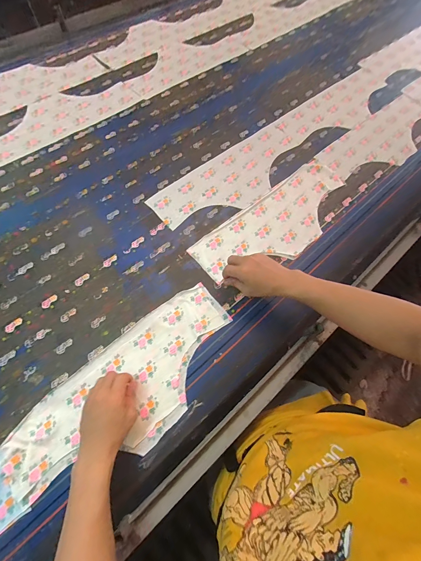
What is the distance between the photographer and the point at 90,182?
0.683m

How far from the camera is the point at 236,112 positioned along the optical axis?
2.690 ft

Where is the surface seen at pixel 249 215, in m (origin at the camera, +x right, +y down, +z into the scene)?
(0.099, -0.165, 0.666)

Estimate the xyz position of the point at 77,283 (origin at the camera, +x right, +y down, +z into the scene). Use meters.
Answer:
(-0.289, 0.006, 0.576)

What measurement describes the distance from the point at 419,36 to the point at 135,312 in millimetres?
1480

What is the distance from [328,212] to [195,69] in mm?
678

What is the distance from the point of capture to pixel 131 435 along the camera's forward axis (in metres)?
0.466

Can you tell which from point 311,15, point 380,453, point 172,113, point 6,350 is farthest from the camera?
point 311,15

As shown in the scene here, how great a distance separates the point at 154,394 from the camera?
497 millimetres

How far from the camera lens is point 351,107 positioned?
0.828 m

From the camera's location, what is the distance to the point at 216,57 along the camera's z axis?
920 millimetres

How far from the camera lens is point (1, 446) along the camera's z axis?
0.444m

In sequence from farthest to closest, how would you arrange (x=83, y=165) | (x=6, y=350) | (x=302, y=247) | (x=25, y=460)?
(x=83, y=165)
(x=302, y=247)
(x=6, y=350)
(x=25, y=460)

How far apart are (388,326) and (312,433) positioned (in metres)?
0.198

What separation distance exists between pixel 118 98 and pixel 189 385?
0.857 metres

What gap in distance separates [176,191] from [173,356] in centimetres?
41.6

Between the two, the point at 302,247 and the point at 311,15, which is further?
the point at 311,15

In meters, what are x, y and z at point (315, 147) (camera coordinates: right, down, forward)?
(0.307, -0.390, 0.774)

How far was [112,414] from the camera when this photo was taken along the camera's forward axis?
0.399 metres

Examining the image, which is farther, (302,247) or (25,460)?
(302,247)

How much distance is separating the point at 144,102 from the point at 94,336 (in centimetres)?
71.9

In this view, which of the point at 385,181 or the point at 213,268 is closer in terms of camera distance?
the point at 213,268

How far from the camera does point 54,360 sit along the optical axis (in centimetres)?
50.9
